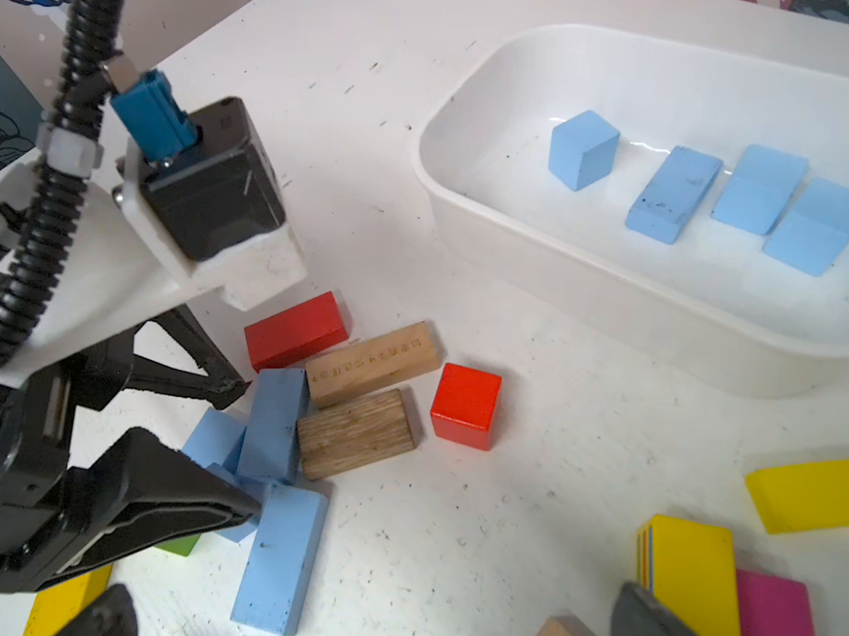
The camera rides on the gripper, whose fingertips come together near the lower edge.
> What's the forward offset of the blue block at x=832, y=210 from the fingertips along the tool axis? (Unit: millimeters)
about 182 millimeters
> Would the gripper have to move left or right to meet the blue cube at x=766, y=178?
right
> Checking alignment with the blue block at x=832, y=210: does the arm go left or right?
right
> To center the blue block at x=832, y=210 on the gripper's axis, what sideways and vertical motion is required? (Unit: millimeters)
right: 231 millimeters and up: 33 millimeters
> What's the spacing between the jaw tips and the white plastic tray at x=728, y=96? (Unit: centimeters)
about 32.7 centimeters
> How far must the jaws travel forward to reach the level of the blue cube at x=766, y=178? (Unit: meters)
about 0.207 meters
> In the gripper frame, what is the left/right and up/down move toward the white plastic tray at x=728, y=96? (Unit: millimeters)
right: 203 millimeters and up: 81 millimeters
